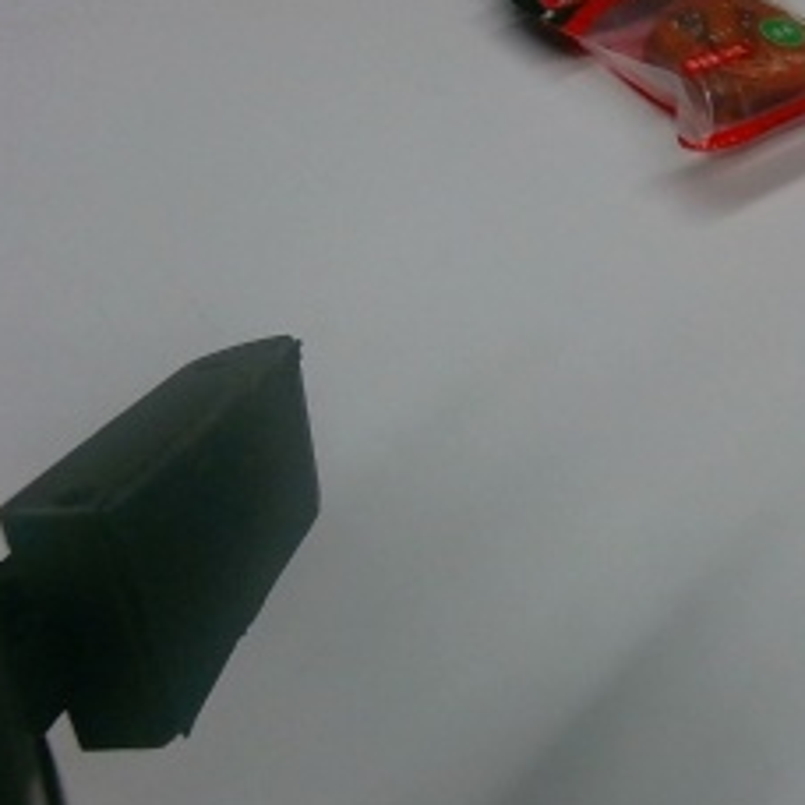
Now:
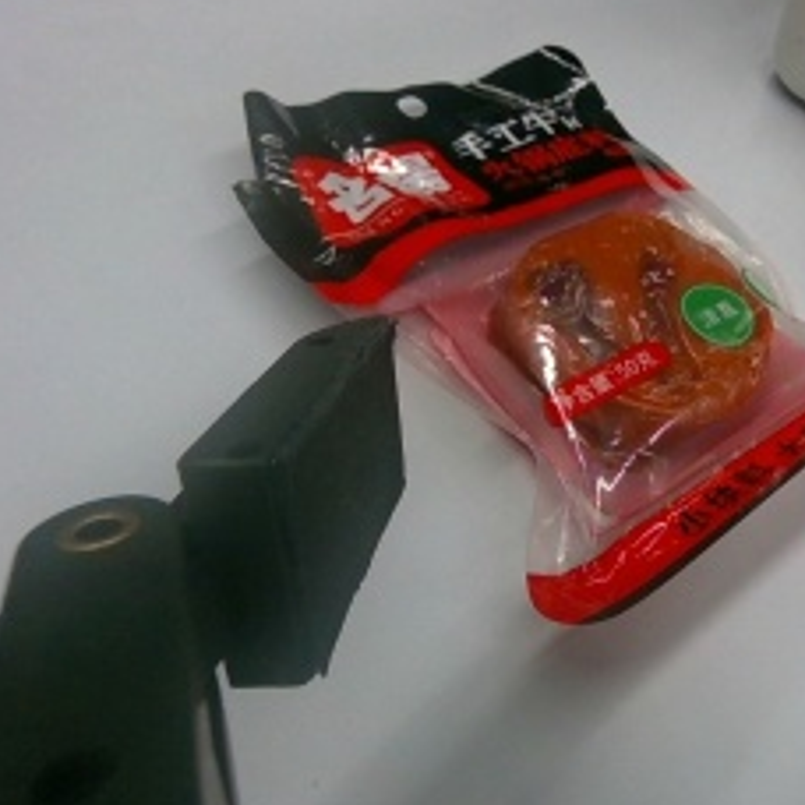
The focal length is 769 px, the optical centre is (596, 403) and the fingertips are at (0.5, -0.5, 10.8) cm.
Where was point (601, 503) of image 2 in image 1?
[715, 114]
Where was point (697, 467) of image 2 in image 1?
[770, 105]
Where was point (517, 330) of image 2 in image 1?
[662, 43]
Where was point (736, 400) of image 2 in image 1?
[795, 72]
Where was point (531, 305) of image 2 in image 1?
[671, 28]
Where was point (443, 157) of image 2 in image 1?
out of view
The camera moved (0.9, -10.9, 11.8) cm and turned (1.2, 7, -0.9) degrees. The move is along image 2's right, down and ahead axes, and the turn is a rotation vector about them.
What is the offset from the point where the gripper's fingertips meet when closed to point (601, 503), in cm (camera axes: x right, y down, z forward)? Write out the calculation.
Same point in image 1: (715, 114)
Lens distortion: small
Corrected for the turn = (715, 114) rotated by (-1.2, -7, 0.9) degrees = (624, 137)
Parallax in y = 137 - 503 = -366 px
Pixels from centre = 137 - 403 = -266 px
Depth = (focal length × move down - pixels from centre × move ahead) / parallax = (769 × (-10.9) - (-266) × 11.8) / (-366) = (-8382.1 - (-3138.8)) / (-366) = -5243.3 / (-366) = 14.3 cm
Right of the camera = (x - centre x) × depth / focal length = (601 - 596) × 14.3 / 769 = 0.1 cm
Down from the camera = (y - centre y) × depth / focal length = (503 - 403) × 14.3 / 769 = 1.9 cm
Offset = (right, down, depth) - fingertips = (0.1, 1.9, 14.3) - (0.5, -0.5, 10.8) = (-0.4, 2.4, 3.5) cm
If I closed now, would that point be between the fingertips? no
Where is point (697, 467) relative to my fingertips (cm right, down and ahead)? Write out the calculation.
Same point in image 1: (770, 105)
Lens distortion: small
Corrected for the turn = (770, 105) rotated by (-1.2, -7, 0.9) degrees = (677, 131)
Parallax in y = 131 - 467 = -336 px
Pixels from centre = 131 - 403 = -272 px
Depth = (focal length × move down - pixels from centre × move ahead) / parallax = (769 × (-10.9) - (-272) × 11.8) / (-336) = (-8382.1 - (-3209.6)) / (-336) = -5172.5 / (-336) = 15.4 cm
Right of the camera = (x - centre x) × depth / focal length = (697 - 596) × 15.4 / 769 = 2.0 cm
Down from the camera = (y - centre y) × depth / focal length = (467 - 403) × 15.4 / 769 = 1.3 cm
Offset = (right, down, depth) - fingertips = (2.0, 1.3, 15.4) - (0.5, -0.5, 10.8) = (1.5, 1.8, 4.6) cm
If I closed now, would that point be between the fingertips? no
